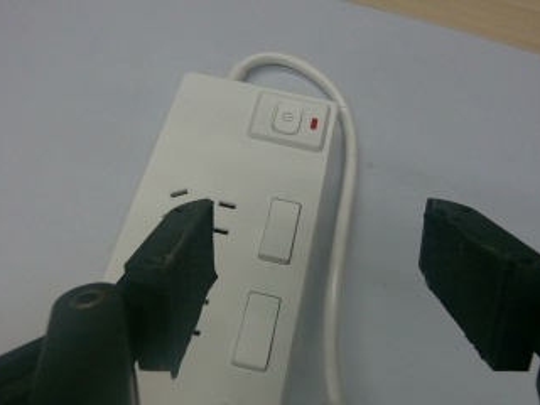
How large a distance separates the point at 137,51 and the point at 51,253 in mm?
131

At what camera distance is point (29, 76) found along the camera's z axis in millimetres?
224

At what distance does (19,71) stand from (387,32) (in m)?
0.232

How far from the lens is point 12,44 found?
0.232m

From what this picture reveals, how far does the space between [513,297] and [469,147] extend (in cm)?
16.9

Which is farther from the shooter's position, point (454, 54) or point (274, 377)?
point (454, 54)

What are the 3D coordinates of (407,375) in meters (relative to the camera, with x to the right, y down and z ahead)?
(0.064, 0.081, 0.168)

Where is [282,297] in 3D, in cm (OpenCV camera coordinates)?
(0.6, 4.0, 15.5)

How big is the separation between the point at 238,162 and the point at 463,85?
6.15 inches

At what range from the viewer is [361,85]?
0.225 m

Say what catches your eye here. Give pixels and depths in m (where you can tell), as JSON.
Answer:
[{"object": "power strip", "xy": [265, 210], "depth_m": 0.169}, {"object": "white cord", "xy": [345, 194]}, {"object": "small red light", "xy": [314, 124], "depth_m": 0.183}]

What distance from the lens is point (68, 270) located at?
7.19 inches

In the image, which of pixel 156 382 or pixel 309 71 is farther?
pixel 309 71

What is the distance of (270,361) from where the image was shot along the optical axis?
0.146m

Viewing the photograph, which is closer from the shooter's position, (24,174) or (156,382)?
(156,382)

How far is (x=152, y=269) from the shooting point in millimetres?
70

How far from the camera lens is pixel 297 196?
17.1 cm

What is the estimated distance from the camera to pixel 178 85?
0.223 metres
